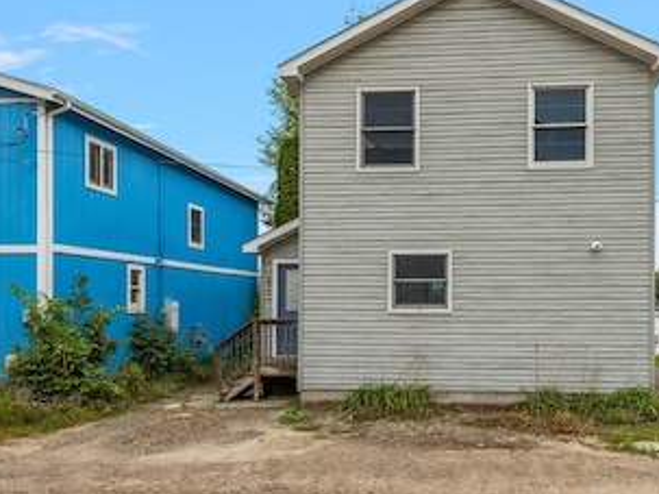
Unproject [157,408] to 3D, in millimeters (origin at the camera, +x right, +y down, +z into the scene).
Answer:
(-3035, 2928, 12881)

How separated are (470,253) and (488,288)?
2.23 feet

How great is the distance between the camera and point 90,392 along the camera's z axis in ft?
41.9

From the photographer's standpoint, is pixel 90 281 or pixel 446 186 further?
pixel 90 281

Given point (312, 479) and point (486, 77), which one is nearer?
point (312, 479)

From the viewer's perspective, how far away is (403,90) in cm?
1235

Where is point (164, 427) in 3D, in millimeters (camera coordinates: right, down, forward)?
(-2475, 2782, 10892)

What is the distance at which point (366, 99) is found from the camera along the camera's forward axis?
12564 mm

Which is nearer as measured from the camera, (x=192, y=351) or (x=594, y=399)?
(x=594, y=399)

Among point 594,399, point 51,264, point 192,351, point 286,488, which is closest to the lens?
point 286,488

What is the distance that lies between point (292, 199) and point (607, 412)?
2074 cm

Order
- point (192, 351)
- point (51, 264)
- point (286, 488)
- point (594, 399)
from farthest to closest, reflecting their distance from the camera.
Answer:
point (192, 351) → point (51, 264) → point (594, 399) → point (286, 488)

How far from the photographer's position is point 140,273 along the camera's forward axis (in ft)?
58.8

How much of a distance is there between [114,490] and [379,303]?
589 cm

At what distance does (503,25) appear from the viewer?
1208cm

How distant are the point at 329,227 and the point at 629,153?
539 centimetres

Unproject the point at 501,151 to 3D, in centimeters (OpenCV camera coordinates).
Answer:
(303, -168, 1182)

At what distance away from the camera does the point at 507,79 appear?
470 inches

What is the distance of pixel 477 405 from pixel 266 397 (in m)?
4.33

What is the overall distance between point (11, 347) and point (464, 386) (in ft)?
29.3

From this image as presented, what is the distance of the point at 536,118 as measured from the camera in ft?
38.7

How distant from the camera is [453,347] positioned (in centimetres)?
1168

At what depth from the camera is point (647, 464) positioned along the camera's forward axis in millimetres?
7626
